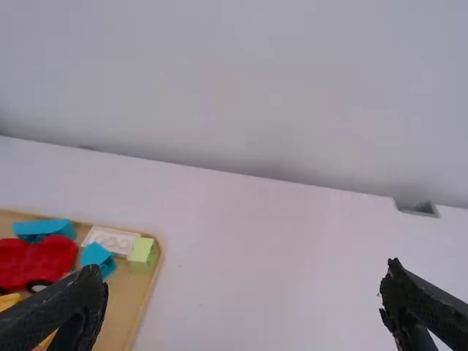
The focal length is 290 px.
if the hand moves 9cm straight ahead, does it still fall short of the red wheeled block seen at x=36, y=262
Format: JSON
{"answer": true}
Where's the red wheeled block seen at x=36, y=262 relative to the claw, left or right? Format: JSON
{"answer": "left"}
